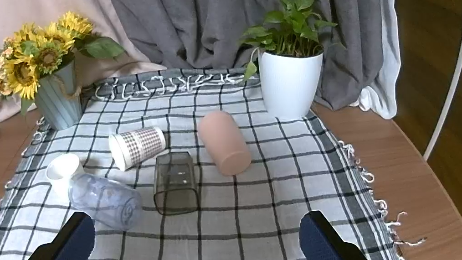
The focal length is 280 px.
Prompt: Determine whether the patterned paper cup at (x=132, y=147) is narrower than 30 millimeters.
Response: nope

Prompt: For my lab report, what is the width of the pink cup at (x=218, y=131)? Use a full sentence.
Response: The estimated width of the pink cup at (x=218, y=131) is 66 millimeters.

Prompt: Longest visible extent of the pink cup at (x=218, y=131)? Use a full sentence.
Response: Measured along its longest side, the pink cup at (x=218, y=131) is about 123 millimeters.

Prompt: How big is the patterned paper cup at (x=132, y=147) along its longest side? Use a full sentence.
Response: Measured end to end, the patterned paper cup at (x=132, y=147) is approximately 104 millimeters.

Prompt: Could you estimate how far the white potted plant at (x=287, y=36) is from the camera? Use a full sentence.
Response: The white potted plant at (x=287, y=36) is at a depth of 528 millimeters.

